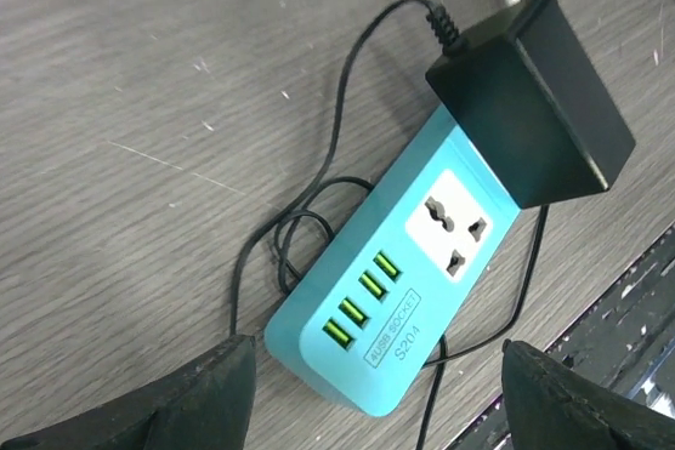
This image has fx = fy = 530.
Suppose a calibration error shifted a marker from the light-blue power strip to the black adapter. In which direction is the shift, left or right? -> right
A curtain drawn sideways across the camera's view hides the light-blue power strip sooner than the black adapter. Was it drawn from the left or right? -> left
